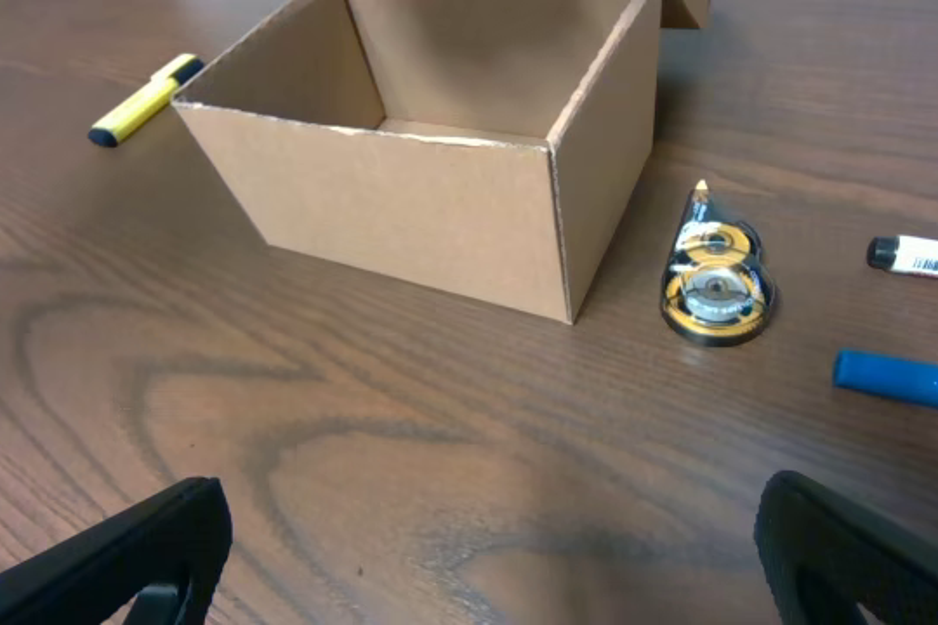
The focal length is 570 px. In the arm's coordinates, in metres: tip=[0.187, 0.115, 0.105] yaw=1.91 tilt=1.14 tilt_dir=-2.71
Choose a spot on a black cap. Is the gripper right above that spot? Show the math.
Black cap: pixel (883, 245)
Where the gripper would land: below the image
Offset right in the image ≈ 0.155 m
Offset up in the image ≈ 0.144 m
Image right, in the arm's axes = (cos(yaw), sin(yaw)) = (cos(1.91), sin(1.91)) = (-0.333, 0.943)
Image up, in the arm's axes = (-sin(yaw), cos(yaw)) = (-0.943, -0.333)
Move = offset right × image right + offset up × image up = 0.155 × (-0.333, 0.943) + 0.144 × (-0.943, -0.333) = (-0.187, 0.098) m
New position = tip + move = (0.187, 0.115) + (-0.187, 0.098) = (0.000, 0.213) m
Length of the move = √((-0.187)² + 0.098²) = 0.211 m
Lined up (within 0.02 m)? 0.211 ≥ 0.02, so no
